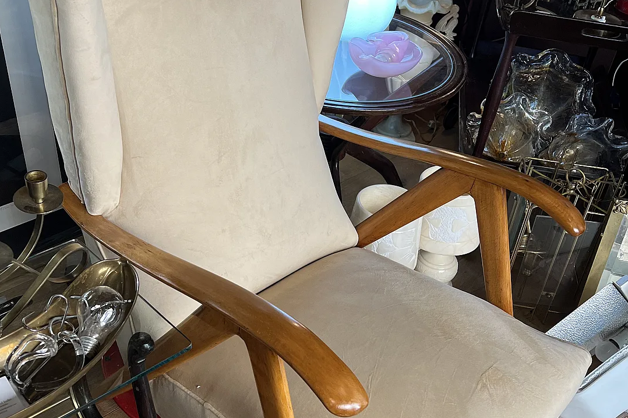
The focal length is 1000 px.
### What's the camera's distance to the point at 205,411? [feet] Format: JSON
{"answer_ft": 4.6}

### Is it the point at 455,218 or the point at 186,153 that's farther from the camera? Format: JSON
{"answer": "point at 455,218"}

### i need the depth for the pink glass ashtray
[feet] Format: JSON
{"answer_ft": 6.3}

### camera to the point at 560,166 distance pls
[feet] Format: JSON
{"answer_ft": 6.4}

